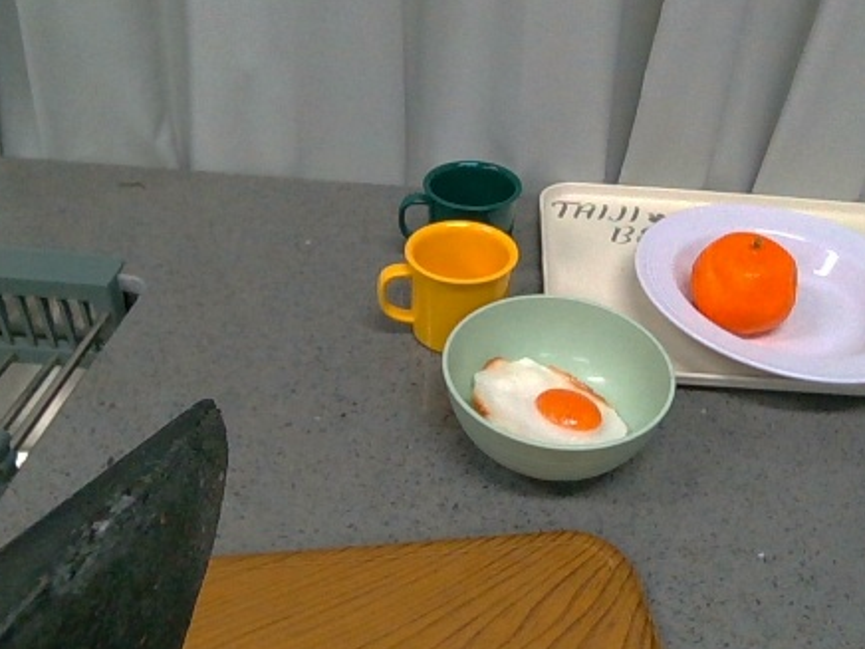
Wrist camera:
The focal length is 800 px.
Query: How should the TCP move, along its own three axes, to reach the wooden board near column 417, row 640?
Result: Left: 3.7 cm, then down: 25.2 cm, then forward: 15.2 cm.
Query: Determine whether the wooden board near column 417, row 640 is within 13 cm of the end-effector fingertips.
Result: No.
